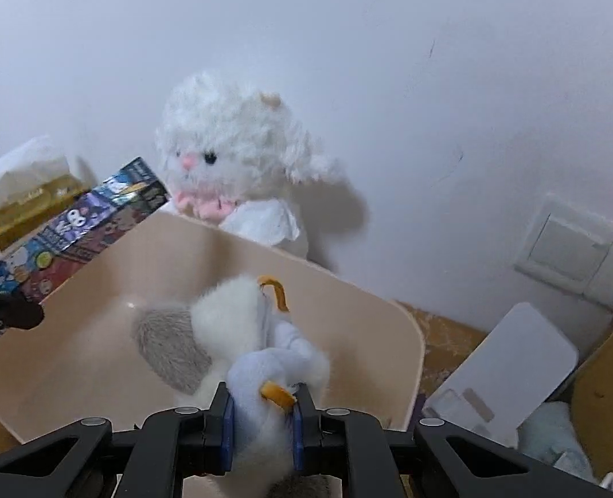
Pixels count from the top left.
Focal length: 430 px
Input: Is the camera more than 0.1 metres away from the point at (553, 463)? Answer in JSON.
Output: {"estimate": true}
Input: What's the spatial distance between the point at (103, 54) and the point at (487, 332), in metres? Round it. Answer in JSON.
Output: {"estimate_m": 0.54}
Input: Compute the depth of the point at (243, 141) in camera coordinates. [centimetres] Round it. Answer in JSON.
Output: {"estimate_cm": 32}
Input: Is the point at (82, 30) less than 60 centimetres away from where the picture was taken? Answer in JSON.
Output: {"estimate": true}
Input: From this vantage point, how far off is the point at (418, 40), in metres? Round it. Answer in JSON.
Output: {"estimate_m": 0.32}
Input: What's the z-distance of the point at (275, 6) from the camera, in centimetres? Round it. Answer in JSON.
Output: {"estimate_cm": 34}
